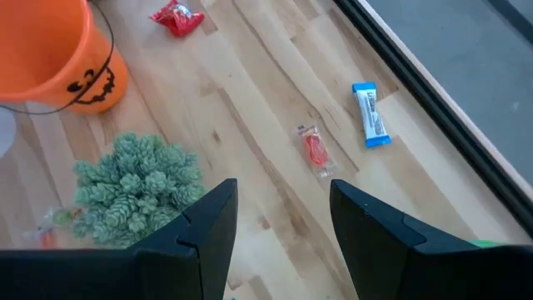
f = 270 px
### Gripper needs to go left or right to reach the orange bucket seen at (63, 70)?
left

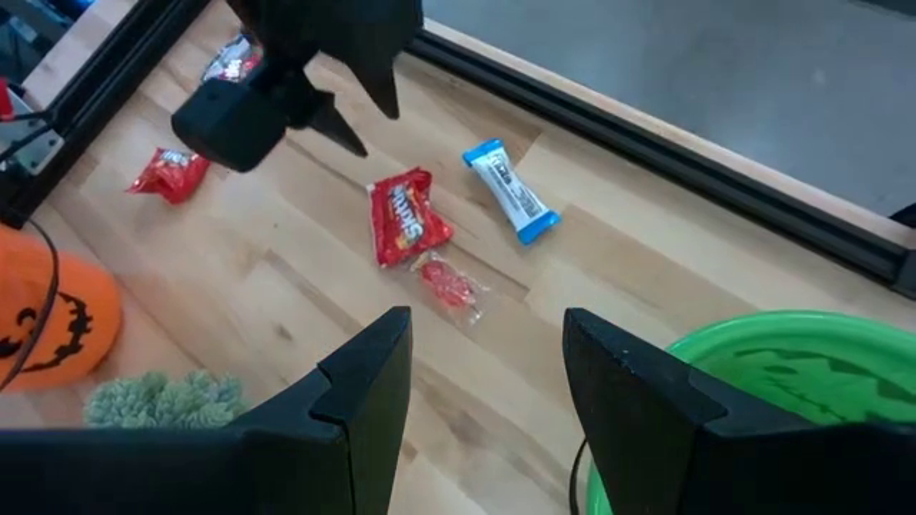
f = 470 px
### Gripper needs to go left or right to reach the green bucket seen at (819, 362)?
right

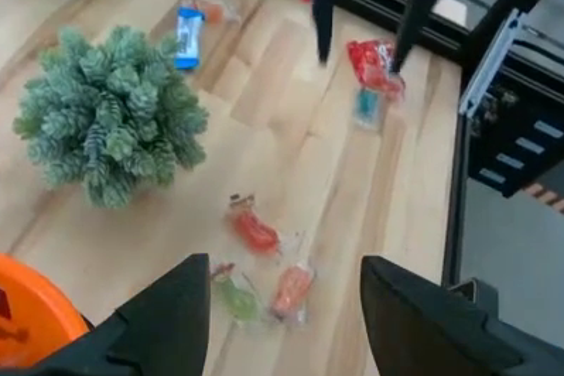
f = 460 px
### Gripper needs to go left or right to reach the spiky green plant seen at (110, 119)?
left

